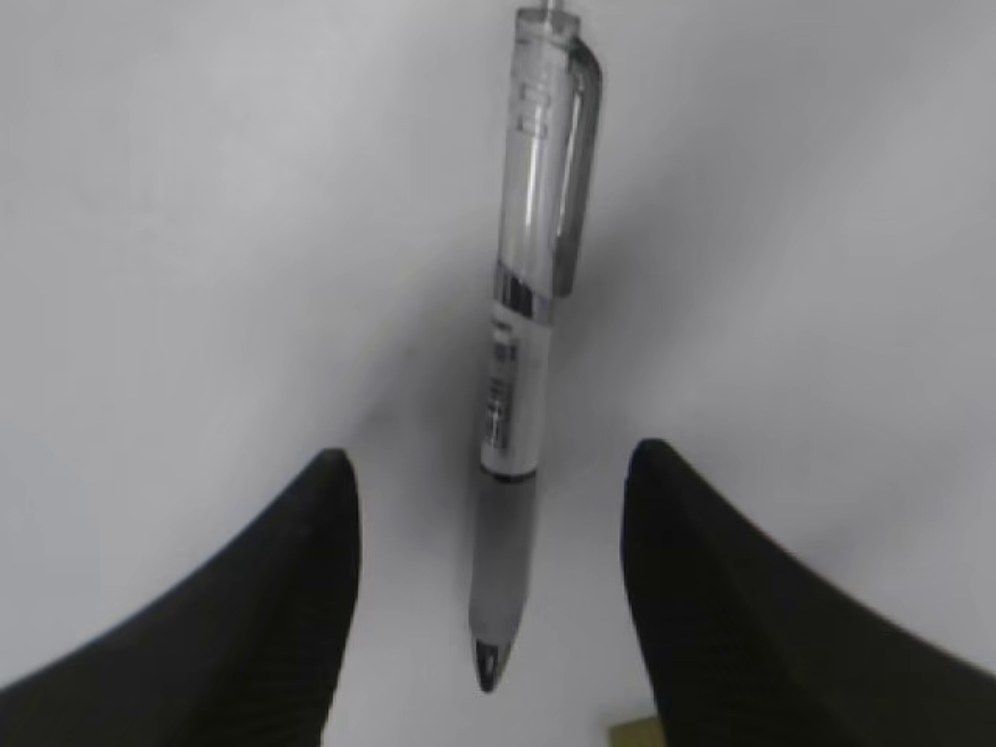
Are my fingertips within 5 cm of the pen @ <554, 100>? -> No.
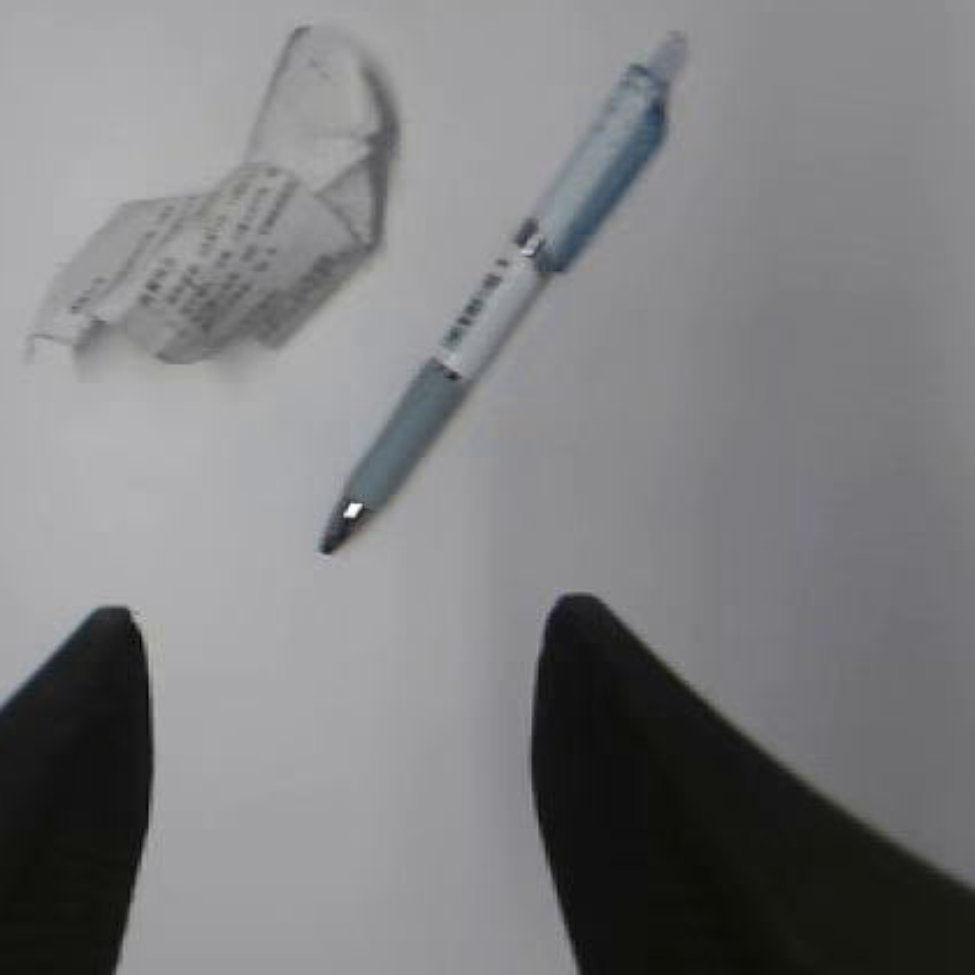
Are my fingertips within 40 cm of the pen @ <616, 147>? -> Yes.
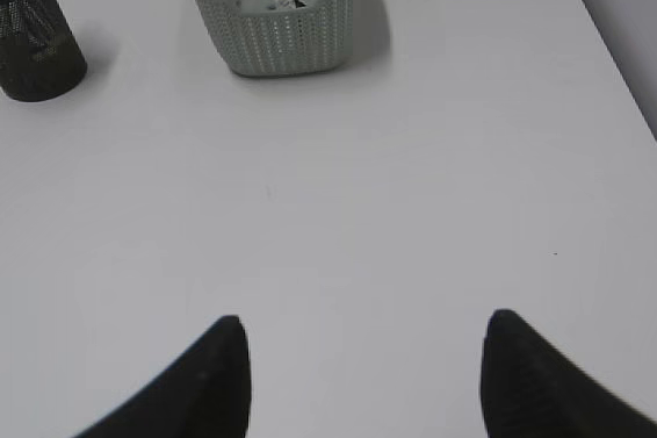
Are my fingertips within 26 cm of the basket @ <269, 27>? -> No.
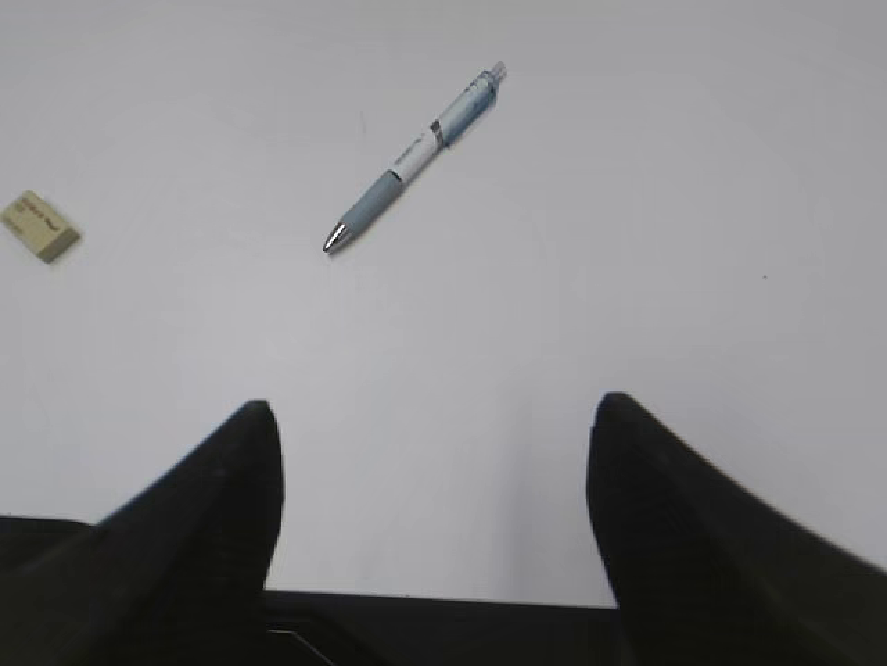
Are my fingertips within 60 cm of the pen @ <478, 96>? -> Yes.
